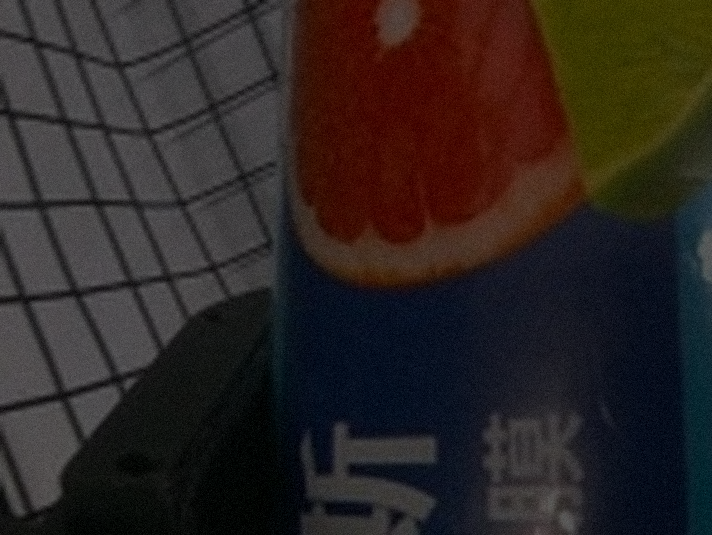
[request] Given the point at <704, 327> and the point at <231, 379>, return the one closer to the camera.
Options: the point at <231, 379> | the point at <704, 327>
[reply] the point at <704, 327>
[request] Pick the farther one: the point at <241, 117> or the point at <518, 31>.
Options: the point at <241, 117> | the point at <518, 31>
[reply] the point at <241, 117>
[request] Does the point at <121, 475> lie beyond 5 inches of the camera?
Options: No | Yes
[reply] No
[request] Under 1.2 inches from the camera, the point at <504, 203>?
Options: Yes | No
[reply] No
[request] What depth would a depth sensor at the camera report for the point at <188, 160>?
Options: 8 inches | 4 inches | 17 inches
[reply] 8 inches
